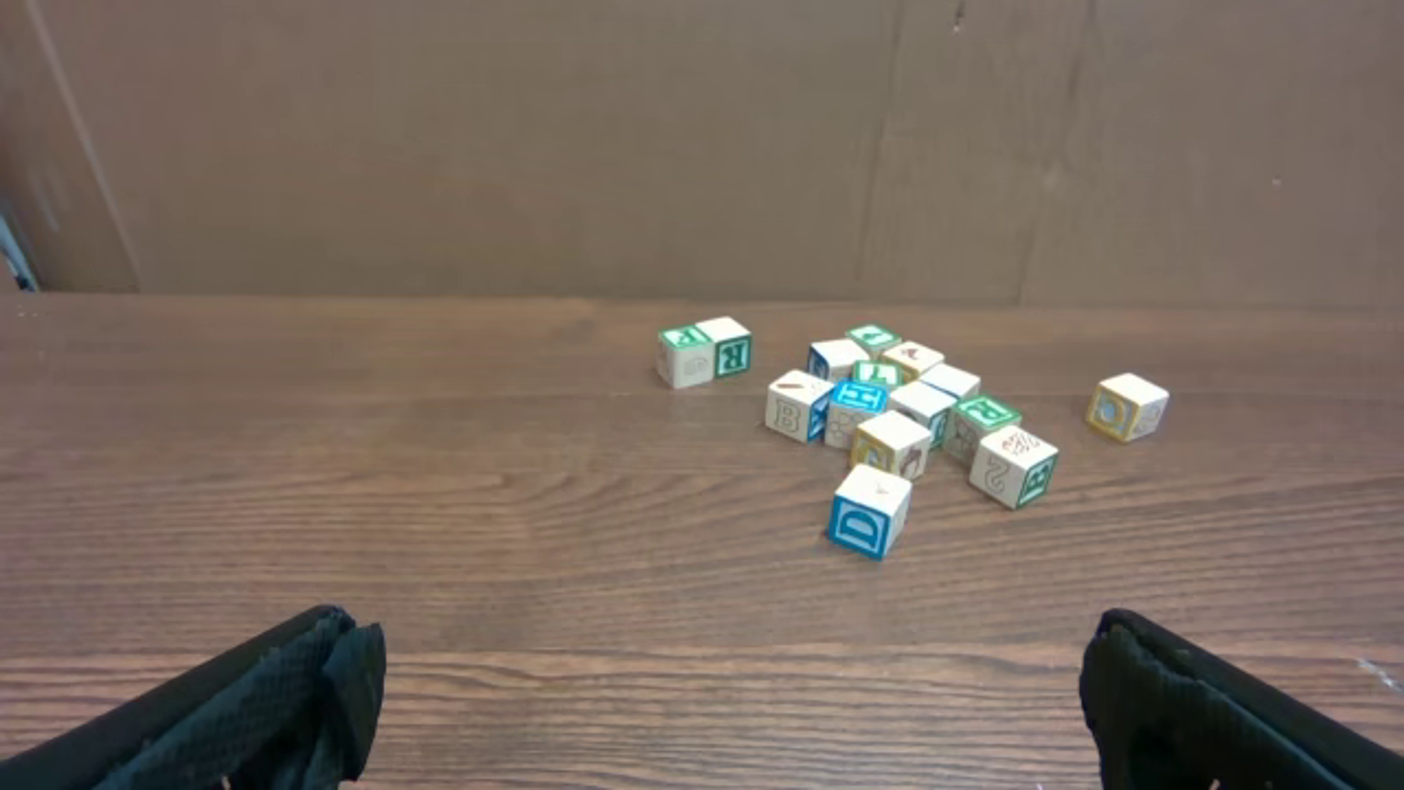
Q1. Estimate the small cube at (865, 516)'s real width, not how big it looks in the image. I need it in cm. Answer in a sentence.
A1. Edge to edge, the small cube at (865, 516) spans 3.4 centimetres.

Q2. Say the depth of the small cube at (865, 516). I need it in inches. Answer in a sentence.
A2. The camera sees the small cube at (865, 516) at a depth of 13.5 inches.

